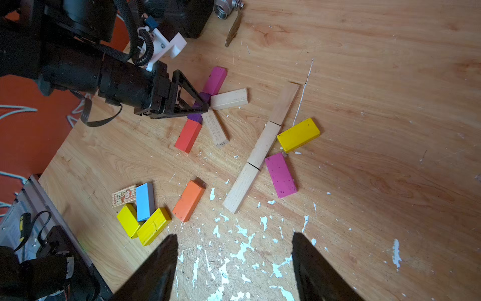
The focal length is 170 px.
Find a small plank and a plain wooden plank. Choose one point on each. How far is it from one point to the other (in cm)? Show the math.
Small plank: at (124, 195), depth ≈ 34.2 cm
Plain wooden plank: at (217, 127), depth ≈ 32.2 cm
Difference across the image ≈ 22.9 cm
Depth difference = 34.2 - 32.2 = 2.0 cm
Straight-line distance = sqrt(difference across the image^2 + depth difference^2) = sqrt(22.9^2 + 2.0^2) = 23.0 cm
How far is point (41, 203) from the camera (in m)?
0.43
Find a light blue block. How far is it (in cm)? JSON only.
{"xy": [145, 200], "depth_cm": 32.1}
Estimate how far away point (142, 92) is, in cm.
23.4
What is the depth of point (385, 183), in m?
0.23
